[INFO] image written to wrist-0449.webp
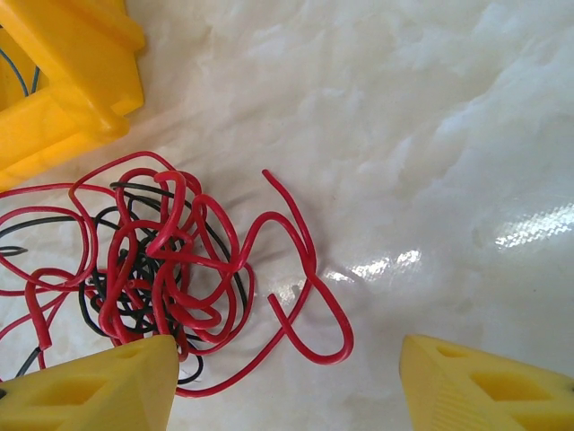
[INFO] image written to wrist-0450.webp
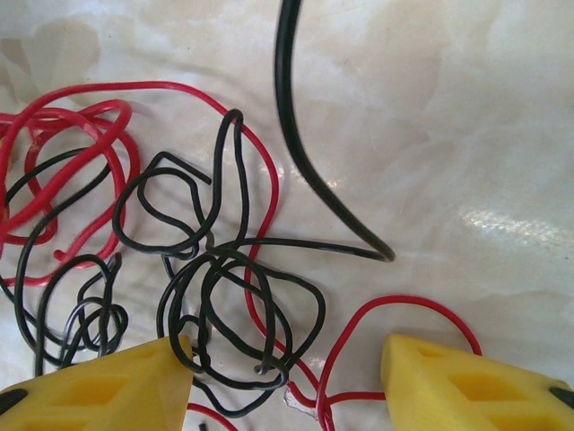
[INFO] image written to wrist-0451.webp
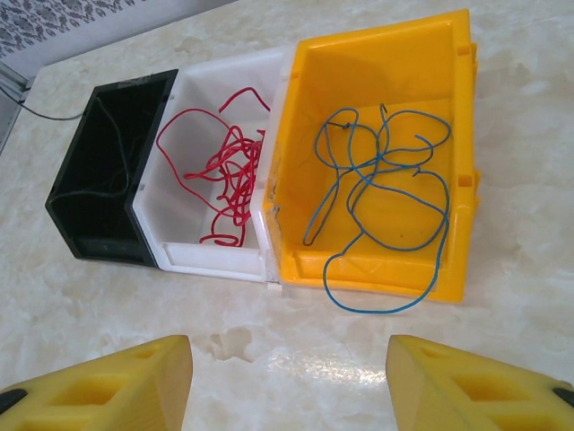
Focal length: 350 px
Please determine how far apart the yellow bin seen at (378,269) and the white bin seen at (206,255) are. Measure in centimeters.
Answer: 13.5
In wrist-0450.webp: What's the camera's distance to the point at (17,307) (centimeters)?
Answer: 11.8
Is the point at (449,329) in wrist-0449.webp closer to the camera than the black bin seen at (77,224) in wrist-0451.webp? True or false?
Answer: true
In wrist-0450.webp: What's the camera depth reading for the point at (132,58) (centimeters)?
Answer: 10.3
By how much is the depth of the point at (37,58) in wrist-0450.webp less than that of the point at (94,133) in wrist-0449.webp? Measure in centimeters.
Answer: 2.7
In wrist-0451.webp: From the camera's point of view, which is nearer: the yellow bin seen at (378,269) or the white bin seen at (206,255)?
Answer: yellow bin
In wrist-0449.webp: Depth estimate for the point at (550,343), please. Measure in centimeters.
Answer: 10.4
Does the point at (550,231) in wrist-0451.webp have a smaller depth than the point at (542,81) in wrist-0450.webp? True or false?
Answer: false
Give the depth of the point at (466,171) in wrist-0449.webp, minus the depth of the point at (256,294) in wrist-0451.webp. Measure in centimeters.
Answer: -18.4
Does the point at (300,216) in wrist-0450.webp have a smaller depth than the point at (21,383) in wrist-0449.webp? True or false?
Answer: false
